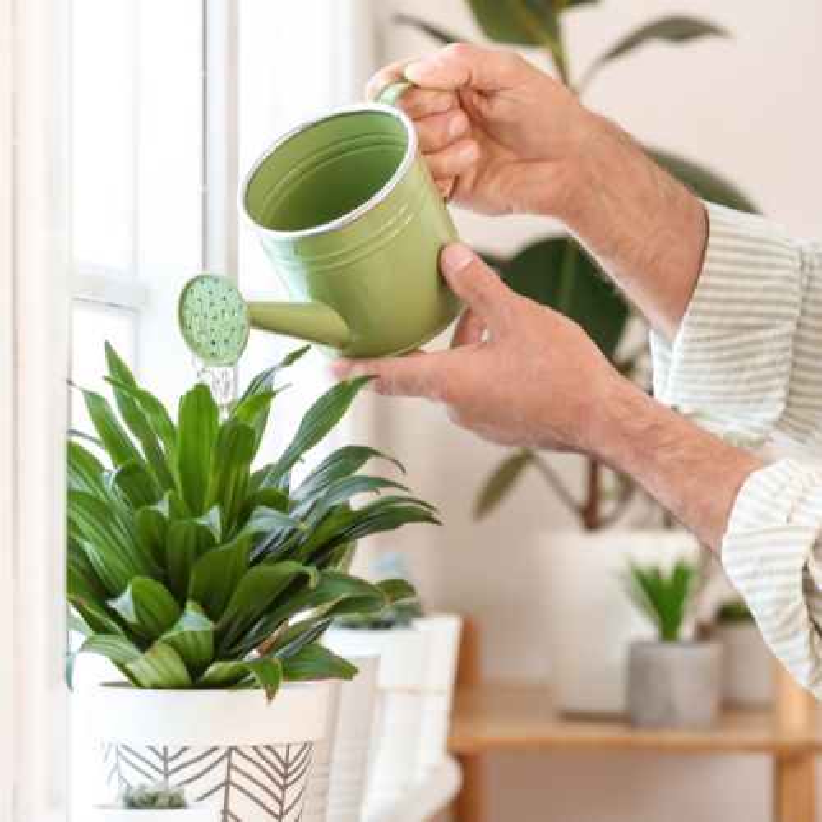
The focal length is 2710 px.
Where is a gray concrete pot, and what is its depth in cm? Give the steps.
Pixel: (674, 684)
Endpoints: (628, 697), (720, 671)
Apparent span = √((720 - 628)² + (697 - 671)²) = 96 px
Actual span ≈ 9.4 cm
Depth = focal length × actual span / apparent span = 2710 × 9.4 / 96 = 265.4 cm
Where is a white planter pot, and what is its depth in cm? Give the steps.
Pixel: (597, 610)
Endpoints: (574, 712), (615, 530)
Apparent span = √((615 - 574)² + (712 - 530)²) = 187 px
Actual span ≈ 18.8 cm
Depth = focal length × actual span / apparent span = 2710 × 18.8 / 187 = 272.4 cm
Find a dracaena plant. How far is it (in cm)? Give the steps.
Pixel: (219, 536)
Endpoints: (68, 513), (410, 586)
Apparent span = √((410 - 68)² + (586 - 513)²) = 350 px
Actual span ≈ 20.4 cm
Depth = focal length × actual span / apparent span = 2710 × 20.4 / 350 = 158.0 cm
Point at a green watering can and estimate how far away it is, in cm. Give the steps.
Pixel: (336, 244)
Endpoints: (234, 362), (415, 132)
Apparent span = √((415 - 234)² + (362 - 132)²) = 293 px
Actual span ≈ 17.3 cm
Depth = focal length × actual span / apparent span = 2710 × 17.3 / 293 = 160.0 cm
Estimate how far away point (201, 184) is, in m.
1.981
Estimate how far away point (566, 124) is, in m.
1.910
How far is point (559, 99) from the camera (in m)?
1.893
